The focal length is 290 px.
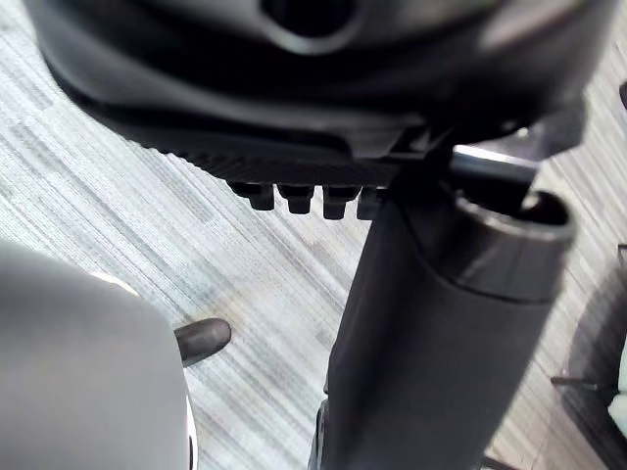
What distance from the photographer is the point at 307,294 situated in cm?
61.0

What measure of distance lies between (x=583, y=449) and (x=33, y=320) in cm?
126.6

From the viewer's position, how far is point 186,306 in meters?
0.527

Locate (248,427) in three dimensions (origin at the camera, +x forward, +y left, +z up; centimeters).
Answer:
(53.7, 14.2, -32.2)

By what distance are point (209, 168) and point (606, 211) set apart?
59.71 inches

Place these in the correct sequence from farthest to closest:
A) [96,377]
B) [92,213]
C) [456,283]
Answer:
1. [92,213]
2. [96,377]
3. [456,283]

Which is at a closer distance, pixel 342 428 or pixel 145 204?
pixel 342 428

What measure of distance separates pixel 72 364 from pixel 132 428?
0.045 m

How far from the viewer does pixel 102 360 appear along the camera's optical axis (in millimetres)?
159

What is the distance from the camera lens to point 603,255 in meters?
1.044

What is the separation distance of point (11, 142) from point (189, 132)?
0.673 metres

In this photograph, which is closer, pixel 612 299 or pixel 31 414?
pixel 31 414

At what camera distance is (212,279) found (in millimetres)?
548

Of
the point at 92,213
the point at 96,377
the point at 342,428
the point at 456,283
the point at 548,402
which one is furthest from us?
the point at 548,402

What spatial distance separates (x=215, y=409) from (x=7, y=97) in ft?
2.112

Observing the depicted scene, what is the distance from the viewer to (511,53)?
0.036m

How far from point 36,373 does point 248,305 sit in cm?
44.4

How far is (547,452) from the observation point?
0.788 m

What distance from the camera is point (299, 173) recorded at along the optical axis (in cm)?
6.5

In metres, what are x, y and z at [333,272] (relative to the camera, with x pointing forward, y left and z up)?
(0.638, -0.017, -0.047)

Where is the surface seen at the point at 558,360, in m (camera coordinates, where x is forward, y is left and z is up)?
(0.860, -0.686, -0.322)

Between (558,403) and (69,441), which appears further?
(558,403)

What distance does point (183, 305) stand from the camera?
1.726 ft
